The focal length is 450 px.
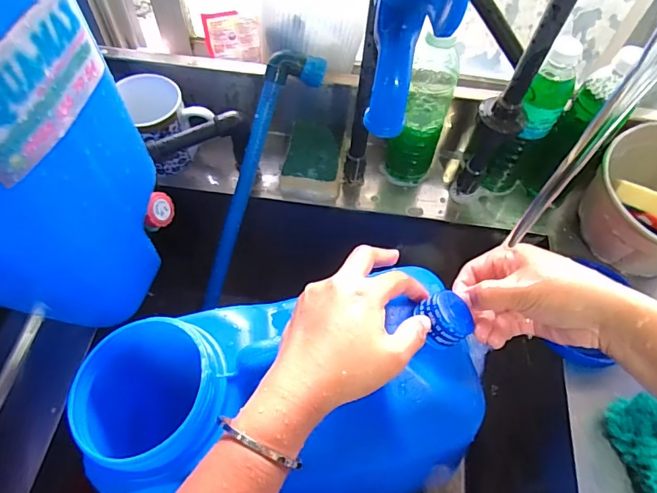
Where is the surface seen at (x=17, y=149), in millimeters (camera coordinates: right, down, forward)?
(-192, -60, 278)

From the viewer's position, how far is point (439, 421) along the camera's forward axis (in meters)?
0.339

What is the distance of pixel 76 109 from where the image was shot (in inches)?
12.40

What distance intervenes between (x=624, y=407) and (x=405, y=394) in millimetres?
276

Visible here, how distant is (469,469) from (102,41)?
0.855 metres

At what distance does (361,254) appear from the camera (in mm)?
348

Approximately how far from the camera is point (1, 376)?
0.470 meters

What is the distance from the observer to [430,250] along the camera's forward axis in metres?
0.638

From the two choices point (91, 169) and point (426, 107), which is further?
point (426, 107)

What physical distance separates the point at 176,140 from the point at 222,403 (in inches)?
12.51

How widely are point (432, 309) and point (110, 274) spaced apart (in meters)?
0.306

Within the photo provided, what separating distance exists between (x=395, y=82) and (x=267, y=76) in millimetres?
372

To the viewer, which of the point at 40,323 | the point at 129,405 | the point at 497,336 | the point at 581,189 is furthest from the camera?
the point at 581,189

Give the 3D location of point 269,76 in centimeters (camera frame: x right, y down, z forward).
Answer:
(-7.1, -20.5, 54.2)

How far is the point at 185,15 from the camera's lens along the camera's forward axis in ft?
2.205

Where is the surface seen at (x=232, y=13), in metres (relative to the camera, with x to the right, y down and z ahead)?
(-0.136, -0.332, 0.640)

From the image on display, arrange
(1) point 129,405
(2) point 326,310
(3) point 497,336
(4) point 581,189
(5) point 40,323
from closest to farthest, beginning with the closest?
(2) point 326,310, (3) point 497,336, (1) point 129,405, (5) point 40,323, (4) point 581,189

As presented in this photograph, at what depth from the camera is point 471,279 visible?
1.209 feet

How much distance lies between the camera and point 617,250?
0.517 m

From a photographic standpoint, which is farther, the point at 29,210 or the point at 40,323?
the point at 40,323

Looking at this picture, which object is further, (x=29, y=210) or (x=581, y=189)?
(x=581, y=189)

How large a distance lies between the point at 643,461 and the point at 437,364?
25.4 centimetres

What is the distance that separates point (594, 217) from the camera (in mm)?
527
